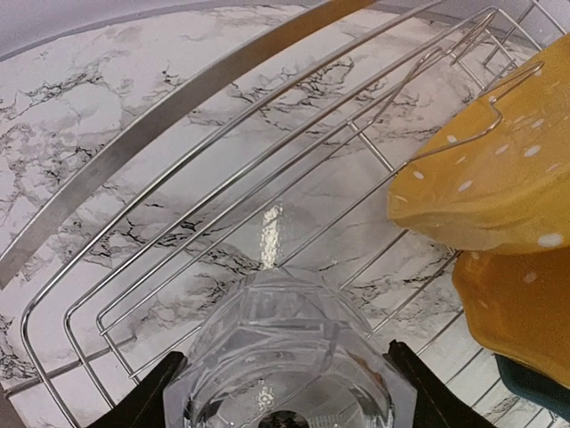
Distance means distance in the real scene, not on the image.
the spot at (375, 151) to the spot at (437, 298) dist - 4.2 inches.
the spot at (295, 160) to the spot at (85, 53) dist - 8.9 inches.
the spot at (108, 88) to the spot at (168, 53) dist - 2.3 inches.
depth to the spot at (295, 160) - 7.7 inches.
